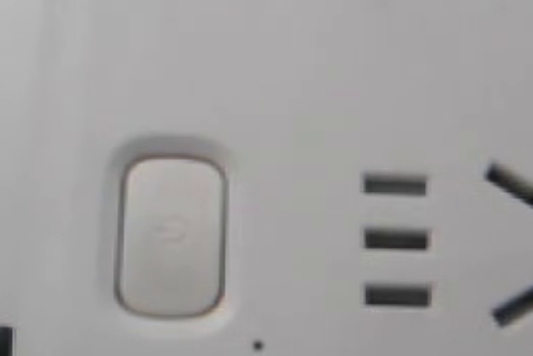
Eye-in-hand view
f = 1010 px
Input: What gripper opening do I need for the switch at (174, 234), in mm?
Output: Around 11 mm.
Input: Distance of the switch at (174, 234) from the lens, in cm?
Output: Around 10.8 cm.
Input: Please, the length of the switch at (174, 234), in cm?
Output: Around 1.7 cm.
